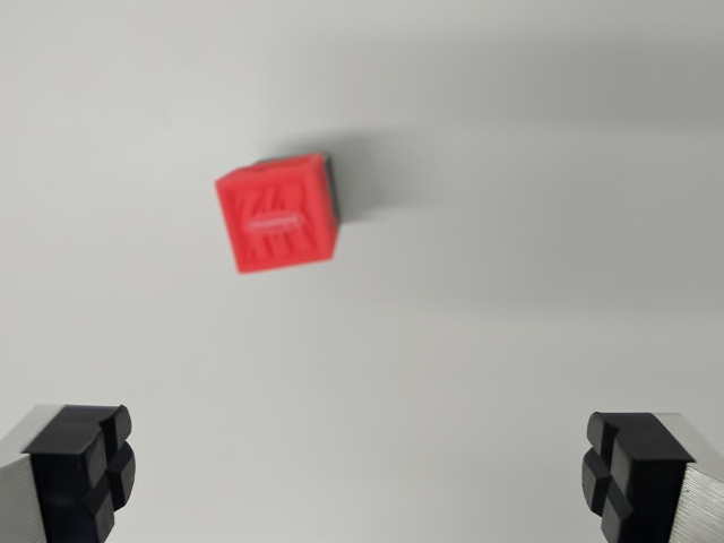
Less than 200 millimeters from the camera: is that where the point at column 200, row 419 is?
No.
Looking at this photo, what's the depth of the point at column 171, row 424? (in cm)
47.5 centimeters.
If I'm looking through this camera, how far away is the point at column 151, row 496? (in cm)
49.7 centimeters.
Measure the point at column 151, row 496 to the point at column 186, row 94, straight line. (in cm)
33.7 centimeters.
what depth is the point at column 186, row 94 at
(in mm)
395 millimeters.
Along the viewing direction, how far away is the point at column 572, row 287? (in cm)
42.9 centimeters.
